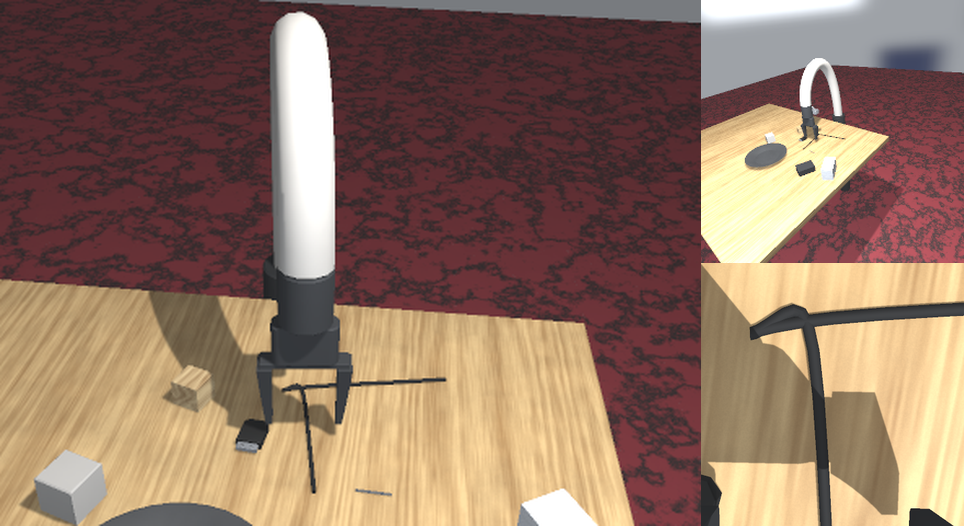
Prompt: I'd like the distance from the camera to the spot at (710, 339).
[a] 0.144 metres [b] 0.379 metres [c] 0.234 metres [d] 0.614 metres
Response: a

Prompt: the depth at the spot at (829, 386)?
[a] 0.148 metres [b] 0.079 metres
Response: a

Prompt: Check whether the distance from the camera to the spot at (793, 415) is below 0.06 metres.
[a] No [b] Yes
Response: a

Prompt: Tell me the distance between the camera and the spot at (916, 353).
[a] 0.150 metres [b] 0.259 metres
Response: a

Prompt: What's the distance from my viewpoint to the spot at (711, 303)?
[a] 0.458 metres [b] 0.256 metres [c] 0.143 metres [d] 0.819 metres
Response: c

Prompt: Looking at this photo, what's the depth of the spot at (788, 489)?
[a] 0.150 metres [b] 0.223 metres [c] 0.331 metres [d] 0.101 metres
Response: a

Prompt: Distance from the spot at (793, 415) to the spot at (916, 353)?
[a] 0.094 metres [b] 0.057 metres
Response: b

Prompt: Along the viewing direction, how far away is the spot at (859, 283)?
[a] 0.146 metres [b] 0.069 metres
Response: a

